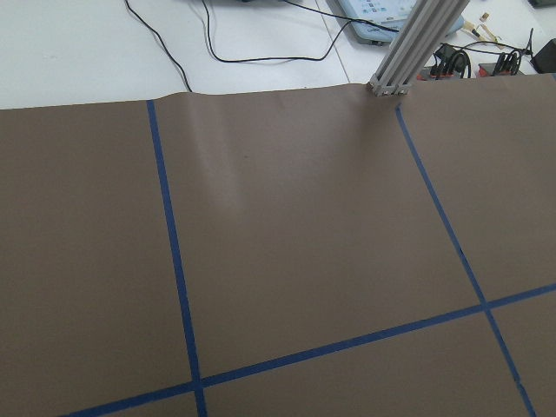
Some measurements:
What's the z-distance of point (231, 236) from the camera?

I'd say 53.2 cm.

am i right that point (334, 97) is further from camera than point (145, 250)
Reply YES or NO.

YES

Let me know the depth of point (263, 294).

Roughly 50.8 cm.

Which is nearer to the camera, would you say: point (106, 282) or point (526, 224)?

Point (106, 282) sits closer.

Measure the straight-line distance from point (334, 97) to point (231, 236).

Straight line: 30.4 cm.

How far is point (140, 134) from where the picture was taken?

Around 56.9 cm.

